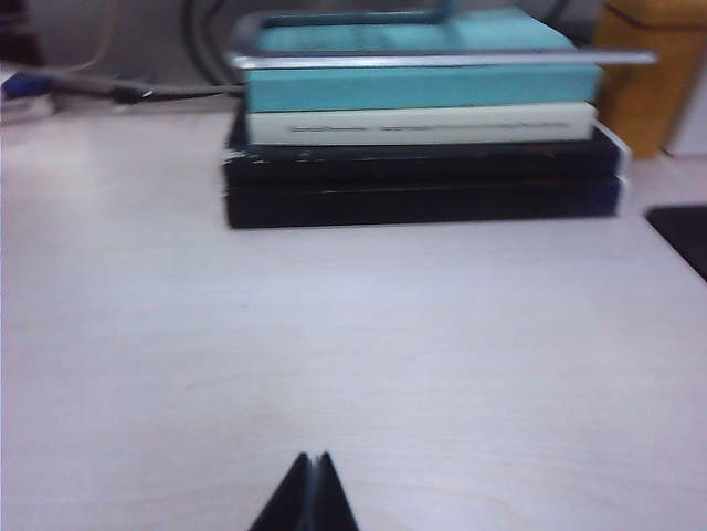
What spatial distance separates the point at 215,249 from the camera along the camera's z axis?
34.6 cm

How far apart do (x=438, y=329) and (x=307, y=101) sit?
7.23 inches

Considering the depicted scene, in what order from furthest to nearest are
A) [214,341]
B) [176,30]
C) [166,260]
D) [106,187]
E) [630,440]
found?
[176,30], [106,187], [166,260], [214,341], [630,440]

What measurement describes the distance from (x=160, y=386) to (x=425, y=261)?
17.8cm

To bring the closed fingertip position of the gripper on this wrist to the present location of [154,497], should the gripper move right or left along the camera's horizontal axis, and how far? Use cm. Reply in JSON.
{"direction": "left", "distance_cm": 7.6}

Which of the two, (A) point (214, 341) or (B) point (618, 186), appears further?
(B) point (618, 186)

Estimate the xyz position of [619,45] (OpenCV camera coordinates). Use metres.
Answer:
(0.219, -0.184, 0.426)

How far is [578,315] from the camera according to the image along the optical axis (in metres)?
0.296

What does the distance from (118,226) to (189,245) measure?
61 mm

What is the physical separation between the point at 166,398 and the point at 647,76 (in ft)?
1.419

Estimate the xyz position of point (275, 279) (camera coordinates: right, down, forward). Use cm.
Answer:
(-5.4, 1.0, 32.0)

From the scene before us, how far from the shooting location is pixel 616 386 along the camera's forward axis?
0.255 m

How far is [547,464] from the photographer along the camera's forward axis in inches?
8.69

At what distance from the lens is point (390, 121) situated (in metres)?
0.361

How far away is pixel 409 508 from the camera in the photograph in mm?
205

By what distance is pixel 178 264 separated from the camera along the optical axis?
0.332 metres

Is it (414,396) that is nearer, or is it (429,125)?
(414,396)

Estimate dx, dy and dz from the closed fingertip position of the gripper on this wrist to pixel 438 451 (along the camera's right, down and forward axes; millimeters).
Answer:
(44, 47, 129)

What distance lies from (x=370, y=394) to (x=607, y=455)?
10.9 centimetres

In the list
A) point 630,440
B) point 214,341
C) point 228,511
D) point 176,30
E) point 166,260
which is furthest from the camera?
point 176,30

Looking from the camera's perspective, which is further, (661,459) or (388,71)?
(388,71)

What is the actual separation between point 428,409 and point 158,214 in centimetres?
25.4

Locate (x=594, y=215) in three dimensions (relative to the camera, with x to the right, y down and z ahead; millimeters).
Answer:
(178, -37, 381)

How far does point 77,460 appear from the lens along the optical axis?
0.220 meters

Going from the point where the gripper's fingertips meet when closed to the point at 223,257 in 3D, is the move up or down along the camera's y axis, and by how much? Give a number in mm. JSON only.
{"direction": "up", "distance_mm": 42}

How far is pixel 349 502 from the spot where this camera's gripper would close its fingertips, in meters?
0.127

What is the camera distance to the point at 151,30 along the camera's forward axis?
1.740 ft
